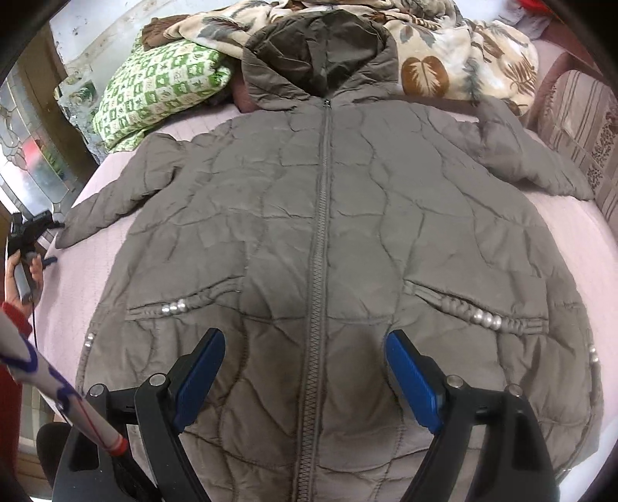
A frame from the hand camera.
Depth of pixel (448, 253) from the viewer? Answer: 17.1cm
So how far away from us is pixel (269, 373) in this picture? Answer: 13.8cm
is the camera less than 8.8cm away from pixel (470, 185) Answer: No
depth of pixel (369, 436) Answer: 11.1cm
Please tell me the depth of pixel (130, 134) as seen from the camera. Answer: 49.4cm
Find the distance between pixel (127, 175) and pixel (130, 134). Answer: 35.5cm
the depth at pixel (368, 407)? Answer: 12.1cm
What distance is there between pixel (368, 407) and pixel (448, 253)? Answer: 13.4cm
